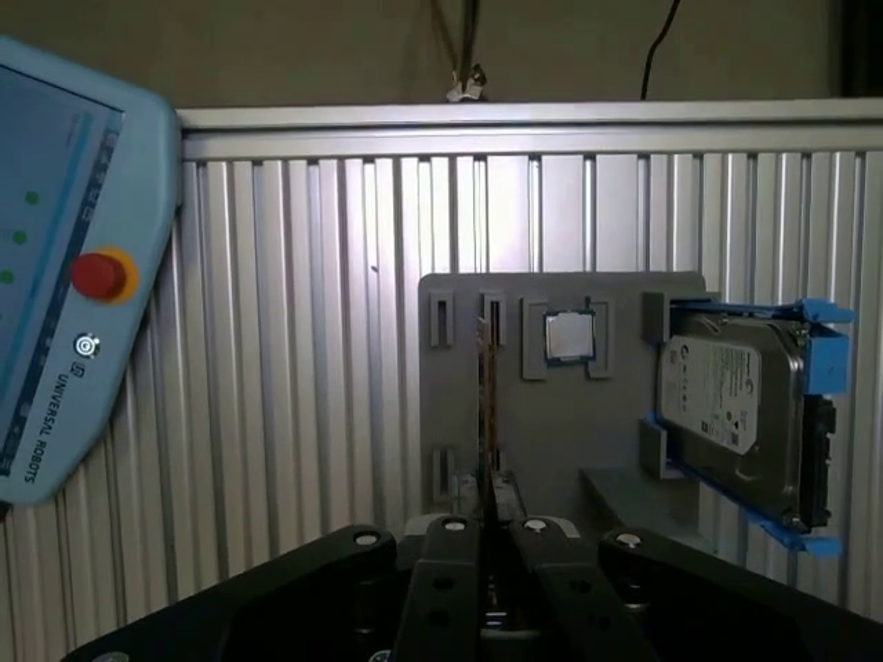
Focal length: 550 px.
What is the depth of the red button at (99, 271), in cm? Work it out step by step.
Actual size ≈ 2.8 cm
Opposite edges: (96, 299), (101, 254)
Size in pixels = √((101 - 96)² + (299 - 254)²) = 45 px
Distance from the camera = focal length · actual size / size in pixels = 550 · 2.8 / 45 = 34.2 cm
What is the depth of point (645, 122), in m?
0.384
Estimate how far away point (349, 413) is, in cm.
40.1
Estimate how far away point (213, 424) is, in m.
0.401
